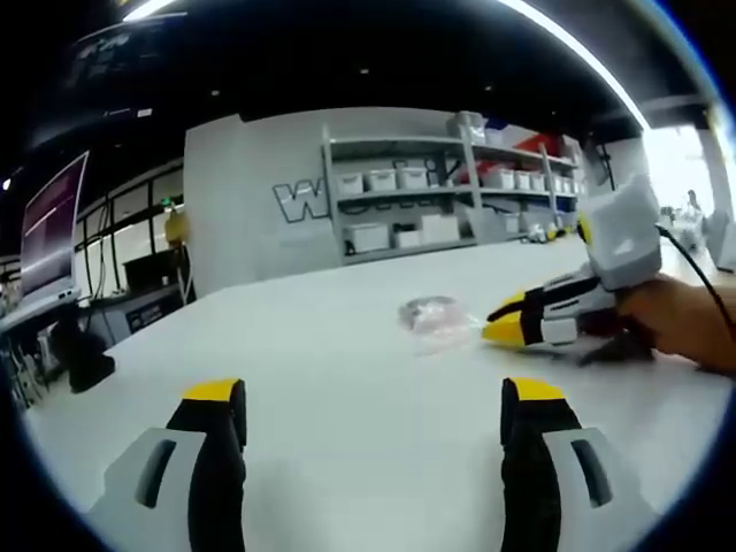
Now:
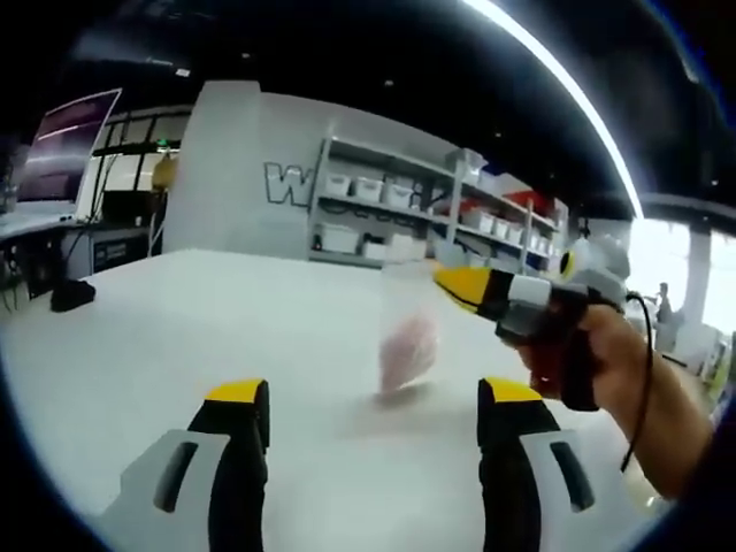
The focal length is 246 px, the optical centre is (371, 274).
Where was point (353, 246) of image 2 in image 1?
[385, 240]
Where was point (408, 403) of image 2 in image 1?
hidden
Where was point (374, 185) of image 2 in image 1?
[386, 175]
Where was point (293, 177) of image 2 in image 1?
[305, 192]
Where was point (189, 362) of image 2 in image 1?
hidden
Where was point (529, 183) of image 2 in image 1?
[534, 128]
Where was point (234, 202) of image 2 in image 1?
[254, 234]
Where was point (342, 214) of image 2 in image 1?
[364, 212]
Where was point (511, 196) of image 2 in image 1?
[521, 145]
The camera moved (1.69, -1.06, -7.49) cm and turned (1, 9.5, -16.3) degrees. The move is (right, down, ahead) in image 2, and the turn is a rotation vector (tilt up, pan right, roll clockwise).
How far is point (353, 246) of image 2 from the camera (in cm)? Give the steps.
Same point in image 1: (385, 240)
Lens distortion: small
With the camera's turn undone = (385, 240) rotated by (-1, -9.5, 16.3) degrees = (353, 244)
Shift in y = 244 - 246 = -2 px, too small to triangulate
Depth by eye ≈ 256.8 cm
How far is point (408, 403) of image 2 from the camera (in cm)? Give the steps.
Same point in image 1: hidden, so can't triangulate
Depth by eye ≈ 20.5 cm
